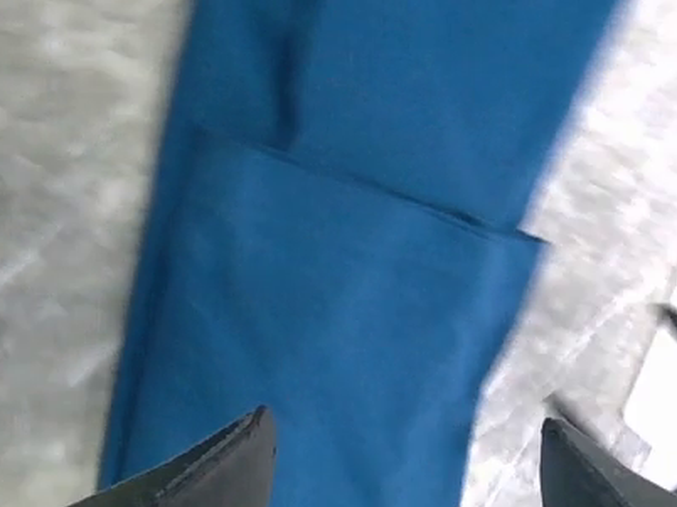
Q1. Test item: indicate whether the blue cloth at pixel column 373, row 95 is located left or right of the gripper.
a: left
b: right
A1. a

Q2. From the camera, how far is the blue cloth at pixel column 373, row 95?
a: 6.3 inches
b: 11.2 inches
A2. b

